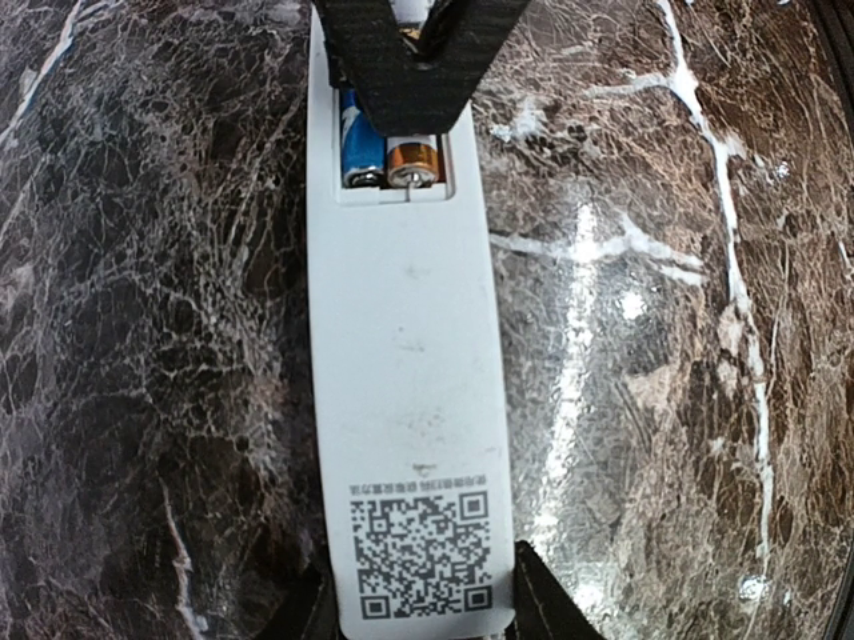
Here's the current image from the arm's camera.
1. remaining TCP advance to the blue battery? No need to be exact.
3 cm
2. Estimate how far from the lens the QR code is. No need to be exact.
8 cm
